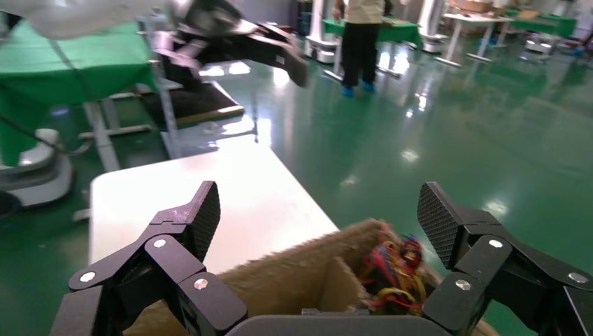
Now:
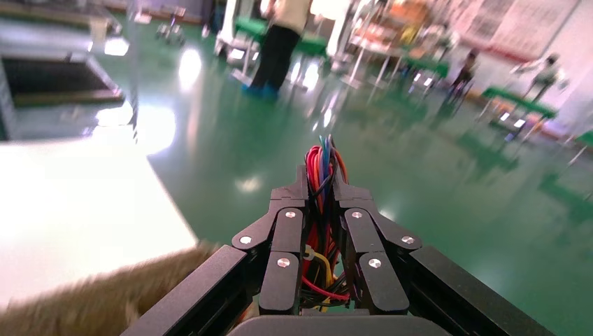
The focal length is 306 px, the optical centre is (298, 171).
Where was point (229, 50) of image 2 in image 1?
[319, 49]
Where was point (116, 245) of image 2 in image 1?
[276, 229]
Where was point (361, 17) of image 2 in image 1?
out of view
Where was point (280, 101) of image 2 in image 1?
[373, 93]
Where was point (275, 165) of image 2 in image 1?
[376, 157]
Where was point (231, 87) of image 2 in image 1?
[325, 85]
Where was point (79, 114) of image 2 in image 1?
[215, 128]
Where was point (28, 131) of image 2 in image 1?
[183, 146]
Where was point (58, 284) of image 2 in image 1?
[246, 256]
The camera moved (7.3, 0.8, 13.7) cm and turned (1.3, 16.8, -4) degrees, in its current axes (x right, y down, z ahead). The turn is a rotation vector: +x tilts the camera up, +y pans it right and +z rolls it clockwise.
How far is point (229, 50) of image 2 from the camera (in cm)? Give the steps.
In image 1: (319, 49)
Lens distortion: small
With the camera's turn undone = (319, 49) rotated by (-1.3, -16.8, 4) degrees = (237, 53)
Parallax in x = 237 − 229 = 8 px, too small to triangulate
Depth by eye ≈ 375.5 cm
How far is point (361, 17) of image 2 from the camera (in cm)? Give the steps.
In image 1: out of view, so can't triangulate
Depth by eye ≈ 487.2 cm
